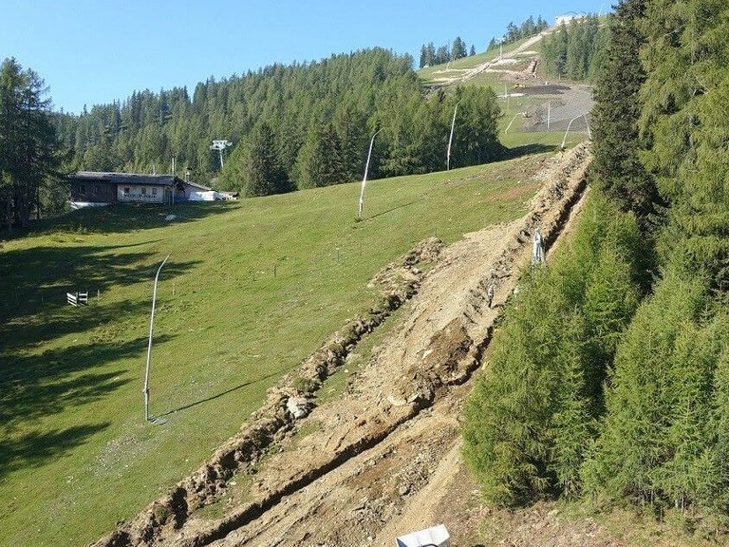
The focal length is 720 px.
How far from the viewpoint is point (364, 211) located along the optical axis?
65358 millimetres

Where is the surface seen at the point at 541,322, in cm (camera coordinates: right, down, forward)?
(547, 152, 2268)

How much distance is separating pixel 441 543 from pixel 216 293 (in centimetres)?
3372

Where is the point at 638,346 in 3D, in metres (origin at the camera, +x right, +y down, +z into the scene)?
(7.70, 2.05, 20.84)

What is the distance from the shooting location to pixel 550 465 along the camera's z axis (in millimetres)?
22127

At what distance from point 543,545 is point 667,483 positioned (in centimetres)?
384

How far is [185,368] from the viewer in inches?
1537

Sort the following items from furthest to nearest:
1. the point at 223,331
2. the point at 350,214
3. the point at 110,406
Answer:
1. the point at 350,214
2. the point at 223,331
3. the point at 110,406

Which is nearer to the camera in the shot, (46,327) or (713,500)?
(713,500)

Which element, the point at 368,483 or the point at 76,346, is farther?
the point at 76,346

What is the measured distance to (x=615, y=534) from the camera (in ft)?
66.8

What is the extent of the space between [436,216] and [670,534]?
37.3m

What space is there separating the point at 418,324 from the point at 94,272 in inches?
1445

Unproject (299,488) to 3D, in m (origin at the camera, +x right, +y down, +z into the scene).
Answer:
(-2.47, 8.13, 26.95)

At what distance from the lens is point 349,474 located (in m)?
26.6

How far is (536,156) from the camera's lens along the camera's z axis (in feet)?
227

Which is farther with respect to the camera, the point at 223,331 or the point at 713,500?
the point at 223,331

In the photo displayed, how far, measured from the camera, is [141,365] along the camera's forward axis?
137ft

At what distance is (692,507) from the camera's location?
66.1ft

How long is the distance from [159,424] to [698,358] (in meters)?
23.2

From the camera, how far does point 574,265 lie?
2497 cm

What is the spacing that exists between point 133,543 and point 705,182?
24626 mm

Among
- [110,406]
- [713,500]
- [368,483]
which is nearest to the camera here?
[713,500]
